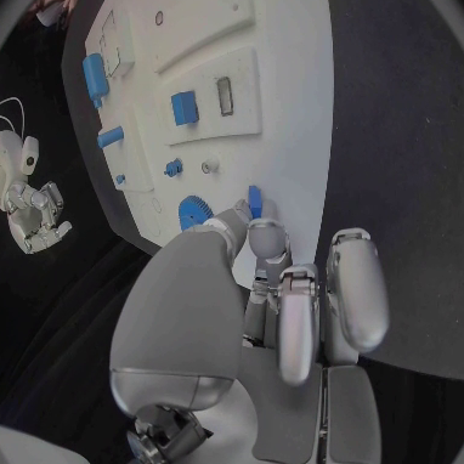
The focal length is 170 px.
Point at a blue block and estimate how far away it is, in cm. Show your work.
Pixel: (184, 103)
Opposite edges: (181, 92), (187, 123)
Size in the image = sqrt((187 - 181)^2 + (123 - 92)^2) = 32 px
Physical size ≈ 2.2 cm
Distance from the camera = focal length * physical size / size in the image = 170 * 2.2 / 32 = 11.7 cm
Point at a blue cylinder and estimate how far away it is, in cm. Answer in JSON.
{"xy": [116, 134], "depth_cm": 17.3}
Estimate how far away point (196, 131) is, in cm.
13.8
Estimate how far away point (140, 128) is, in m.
0.177
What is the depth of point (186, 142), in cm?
15.7
